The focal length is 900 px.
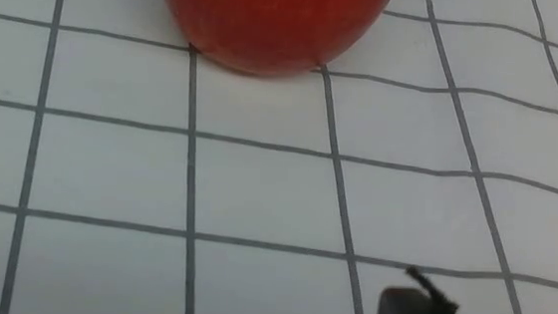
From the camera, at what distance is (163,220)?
25.6 cm

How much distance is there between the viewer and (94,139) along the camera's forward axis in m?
0.269

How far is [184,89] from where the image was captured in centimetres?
29.7

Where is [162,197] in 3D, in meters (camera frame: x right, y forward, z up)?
(-0.034, 0.262, -0.012)

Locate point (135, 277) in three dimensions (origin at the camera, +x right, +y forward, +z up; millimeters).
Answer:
(-38, 239, -32)

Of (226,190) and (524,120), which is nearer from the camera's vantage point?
(226,190)

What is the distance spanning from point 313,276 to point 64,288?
0.237ft

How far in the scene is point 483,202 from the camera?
30.7 cm

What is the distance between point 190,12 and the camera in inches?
10.83

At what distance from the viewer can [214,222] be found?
0.859 ft

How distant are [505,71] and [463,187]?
3.05 inches

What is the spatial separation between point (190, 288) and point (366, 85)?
0.121 meters

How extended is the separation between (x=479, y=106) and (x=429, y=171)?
4.9 centimetres

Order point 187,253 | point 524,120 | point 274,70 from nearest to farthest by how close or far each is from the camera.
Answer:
point 187,253 → point 274,70 → point 524,120

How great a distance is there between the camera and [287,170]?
0.941 ft

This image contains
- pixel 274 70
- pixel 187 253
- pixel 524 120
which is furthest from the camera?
pixel 524 120

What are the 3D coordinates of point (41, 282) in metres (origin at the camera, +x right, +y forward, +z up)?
(-0.061, 0.228, -0.033)

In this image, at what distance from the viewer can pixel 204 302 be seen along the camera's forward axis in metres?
0.241

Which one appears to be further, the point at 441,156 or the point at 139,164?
the point at 441,156

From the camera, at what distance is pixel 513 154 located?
13.02 inches

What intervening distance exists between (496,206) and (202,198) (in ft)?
0.335

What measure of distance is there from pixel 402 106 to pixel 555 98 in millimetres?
72

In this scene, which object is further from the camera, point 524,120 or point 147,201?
point 524,120
